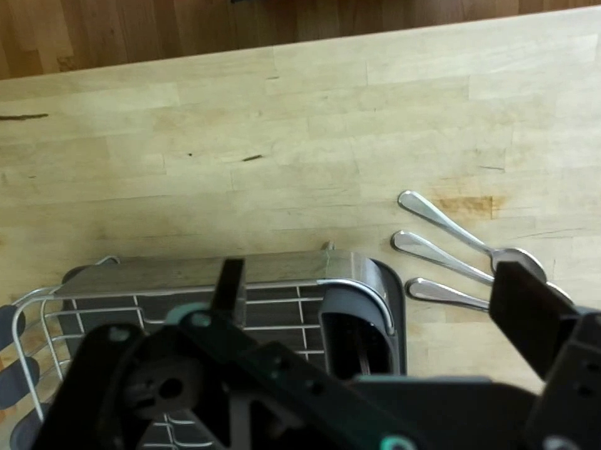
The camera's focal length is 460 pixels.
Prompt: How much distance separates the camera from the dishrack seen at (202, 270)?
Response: The camera is 42.8 centimeters from the dishrack seen at (202, 270).

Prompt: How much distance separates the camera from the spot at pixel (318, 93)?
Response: The camera is 44.4 centimeters from the spot at pixel (318, 93).

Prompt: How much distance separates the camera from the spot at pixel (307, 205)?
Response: The camera is 48.1 centimeters from the spot at pixel (307, 205).

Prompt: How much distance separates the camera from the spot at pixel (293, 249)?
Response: The camera is 49.9 centimeters from the spot at pixel (293, 249).

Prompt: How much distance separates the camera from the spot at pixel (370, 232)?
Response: The camera is 48.3 centimeters from the spot at pixel (370, 232).

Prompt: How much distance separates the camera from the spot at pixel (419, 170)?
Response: The camera is 45.7 centimeters from the spot at pixel (419, 170).

